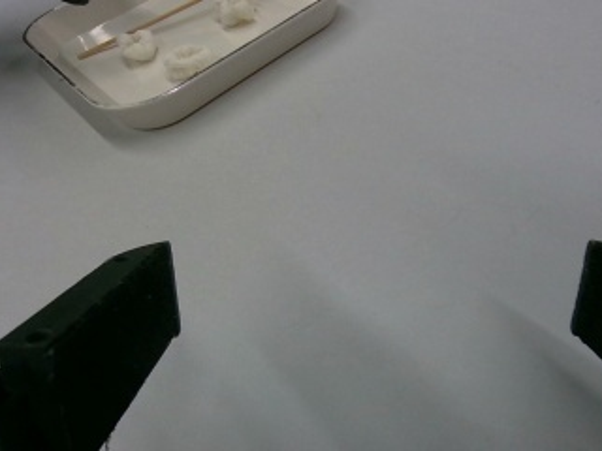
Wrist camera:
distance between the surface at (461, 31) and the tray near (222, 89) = 12.2 cm
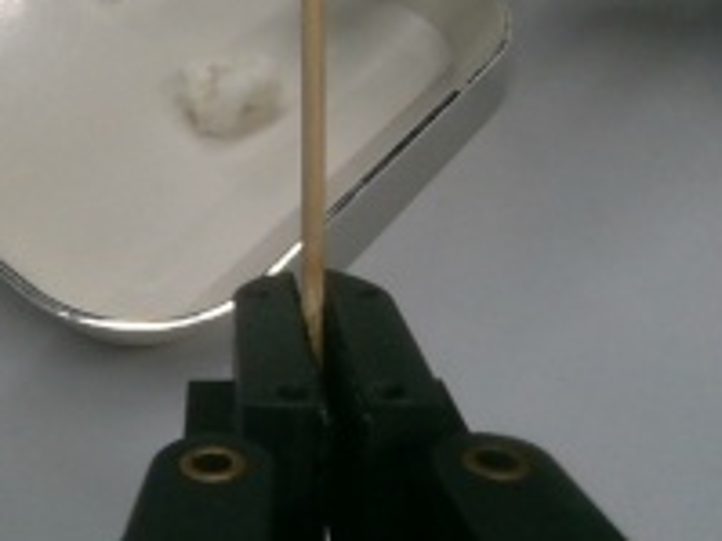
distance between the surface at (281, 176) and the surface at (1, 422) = 8.3 cm
